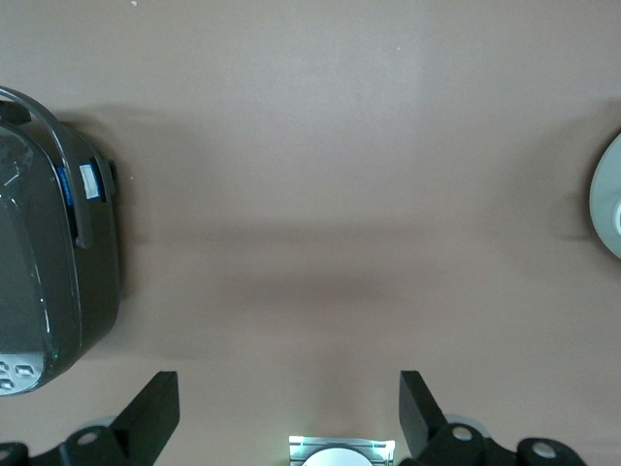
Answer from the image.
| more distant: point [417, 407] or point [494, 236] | Point [494, 236] |
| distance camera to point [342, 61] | 21 inches |
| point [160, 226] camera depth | 24 inches |
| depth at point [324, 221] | 23 inches |
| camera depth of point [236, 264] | 24 inches |
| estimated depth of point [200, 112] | 22 inches |
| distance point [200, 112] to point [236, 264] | 9 inches |
